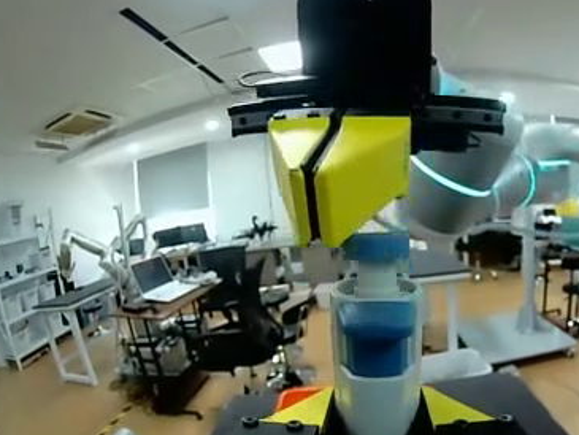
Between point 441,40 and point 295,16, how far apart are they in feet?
4.494

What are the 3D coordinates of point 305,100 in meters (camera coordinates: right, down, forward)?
(0.006, -0.058, 0.162)

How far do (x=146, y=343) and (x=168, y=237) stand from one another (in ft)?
11.776

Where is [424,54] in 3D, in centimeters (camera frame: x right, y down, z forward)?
(6.1, -8.4, 14.5)

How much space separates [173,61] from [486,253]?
4.531 m

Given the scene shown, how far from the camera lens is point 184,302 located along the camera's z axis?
2009 mm

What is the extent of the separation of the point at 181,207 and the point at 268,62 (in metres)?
3.590

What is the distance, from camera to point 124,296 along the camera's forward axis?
2574mm

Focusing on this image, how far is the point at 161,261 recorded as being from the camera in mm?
2358

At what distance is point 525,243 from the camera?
79.75 inches

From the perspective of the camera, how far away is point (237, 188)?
559.8 centimetres

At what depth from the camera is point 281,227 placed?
535.3 cm

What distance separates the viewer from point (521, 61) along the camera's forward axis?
108.13 inches

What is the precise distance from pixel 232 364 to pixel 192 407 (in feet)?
2.318

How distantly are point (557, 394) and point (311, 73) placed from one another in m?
2.106

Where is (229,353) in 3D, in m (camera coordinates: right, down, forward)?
(-0.336, 0.676, 1.623)

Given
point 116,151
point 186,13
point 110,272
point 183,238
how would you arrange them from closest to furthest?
point 186,13 < point 110,272 < point 116,151 < point 183,238

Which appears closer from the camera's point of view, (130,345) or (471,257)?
(130,345)

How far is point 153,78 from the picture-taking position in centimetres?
296.8

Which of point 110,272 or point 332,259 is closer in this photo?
point 110,272

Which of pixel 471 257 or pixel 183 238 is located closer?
pixel 471 257

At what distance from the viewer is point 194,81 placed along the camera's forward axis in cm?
330.2

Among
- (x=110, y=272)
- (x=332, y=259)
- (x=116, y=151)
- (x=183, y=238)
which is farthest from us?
(x=183, y=238)
